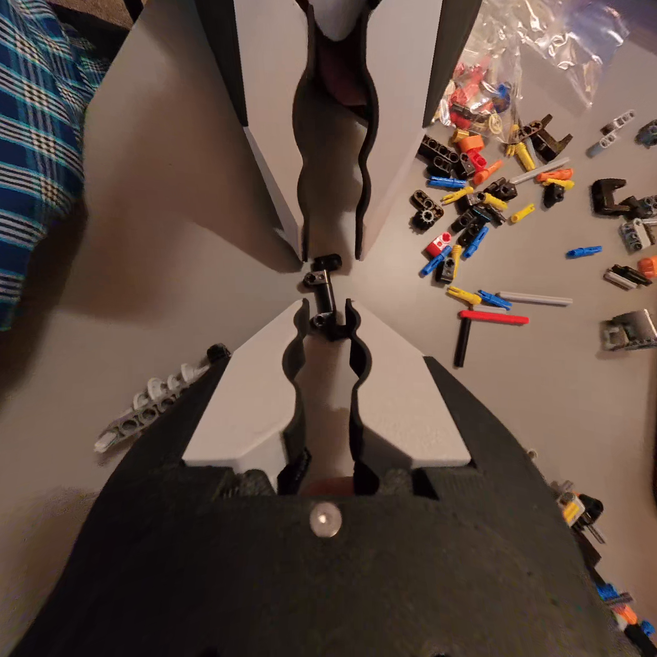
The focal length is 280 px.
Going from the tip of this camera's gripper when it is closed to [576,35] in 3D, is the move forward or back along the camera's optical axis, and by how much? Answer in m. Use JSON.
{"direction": "forward", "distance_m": 0.057}

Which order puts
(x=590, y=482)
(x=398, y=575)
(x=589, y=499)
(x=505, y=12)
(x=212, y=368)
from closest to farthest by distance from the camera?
(x=398, y=575) → (x=212, y=368) → (x=589, y=499) → (x=590, y=482) → (x=505, y=12)

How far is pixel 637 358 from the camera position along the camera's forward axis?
0.195 meters

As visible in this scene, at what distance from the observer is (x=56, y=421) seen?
132mm

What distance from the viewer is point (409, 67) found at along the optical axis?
101 mm

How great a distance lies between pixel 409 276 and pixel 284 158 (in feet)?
0.317

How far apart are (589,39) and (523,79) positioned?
0.069m

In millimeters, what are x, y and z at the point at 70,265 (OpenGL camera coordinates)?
(-131, 32, -140)

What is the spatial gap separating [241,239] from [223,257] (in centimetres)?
1.5

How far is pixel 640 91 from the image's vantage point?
0.222m

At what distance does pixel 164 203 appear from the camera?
15.1 cm

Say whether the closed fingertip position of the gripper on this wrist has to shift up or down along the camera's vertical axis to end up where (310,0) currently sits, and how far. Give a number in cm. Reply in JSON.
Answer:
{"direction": "up", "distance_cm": 11.3}

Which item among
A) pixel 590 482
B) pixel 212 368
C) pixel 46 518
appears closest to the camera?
pixel 212 368

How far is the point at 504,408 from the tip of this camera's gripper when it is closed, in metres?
0.129

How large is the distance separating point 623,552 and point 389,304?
219mm

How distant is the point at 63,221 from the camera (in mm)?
142

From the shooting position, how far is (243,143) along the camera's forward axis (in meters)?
0.163

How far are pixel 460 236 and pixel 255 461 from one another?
0.586 ft

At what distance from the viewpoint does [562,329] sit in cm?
18.7

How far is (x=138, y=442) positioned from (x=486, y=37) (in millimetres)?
304

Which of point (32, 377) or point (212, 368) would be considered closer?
point (212, 368)

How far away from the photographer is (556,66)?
8.00 inches

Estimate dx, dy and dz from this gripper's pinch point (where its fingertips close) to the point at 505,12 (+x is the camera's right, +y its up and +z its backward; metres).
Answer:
(0.128, 0.214, -0.047)

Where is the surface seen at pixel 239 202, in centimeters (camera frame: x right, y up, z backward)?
(-5.1, 7.3, -15.9)

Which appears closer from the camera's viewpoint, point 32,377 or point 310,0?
point 310,0

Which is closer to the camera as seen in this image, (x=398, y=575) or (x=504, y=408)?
(x=398, y=575)

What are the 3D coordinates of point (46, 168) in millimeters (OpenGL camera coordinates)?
(-116, 66, -114)
